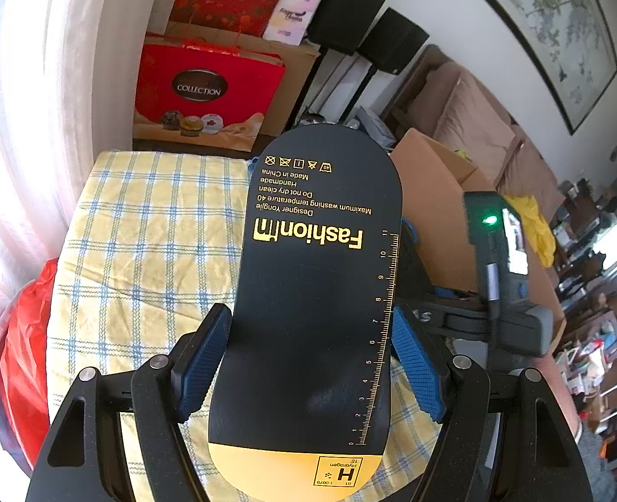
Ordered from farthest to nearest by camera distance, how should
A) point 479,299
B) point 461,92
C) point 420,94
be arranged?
1. point 420,94
2. point 461,92
3. point 479,299

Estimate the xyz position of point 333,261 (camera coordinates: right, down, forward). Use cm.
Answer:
(1.0, 0.4, 11.1)

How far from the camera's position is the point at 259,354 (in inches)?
4.24

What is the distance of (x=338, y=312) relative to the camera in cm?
10.9

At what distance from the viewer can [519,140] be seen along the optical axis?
1.03m

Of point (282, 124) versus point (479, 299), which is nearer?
point (479, 299)

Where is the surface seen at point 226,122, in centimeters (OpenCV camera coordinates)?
(-18.2, -28.1, 52.4)

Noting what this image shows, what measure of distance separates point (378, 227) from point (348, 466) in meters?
0.11

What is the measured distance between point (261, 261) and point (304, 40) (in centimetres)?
75.2

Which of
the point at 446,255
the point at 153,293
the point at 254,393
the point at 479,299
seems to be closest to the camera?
the point at 254,393

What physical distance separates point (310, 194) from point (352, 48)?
28.76 inches

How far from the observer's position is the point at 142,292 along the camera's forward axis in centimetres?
18.6

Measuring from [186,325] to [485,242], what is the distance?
220mm

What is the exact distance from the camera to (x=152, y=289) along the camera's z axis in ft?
0.63

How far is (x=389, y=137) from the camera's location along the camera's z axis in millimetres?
912

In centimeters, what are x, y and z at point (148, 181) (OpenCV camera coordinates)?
(-17.2, -7.2, 24.4)

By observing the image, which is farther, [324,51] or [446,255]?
[324,51]

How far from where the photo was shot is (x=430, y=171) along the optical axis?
1.132 feet

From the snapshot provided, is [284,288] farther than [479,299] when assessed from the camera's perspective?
No

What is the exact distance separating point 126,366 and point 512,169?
5.440 ft

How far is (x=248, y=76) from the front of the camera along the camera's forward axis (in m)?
0.44

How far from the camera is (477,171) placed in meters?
0.48

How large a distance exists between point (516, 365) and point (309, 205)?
0.497ft
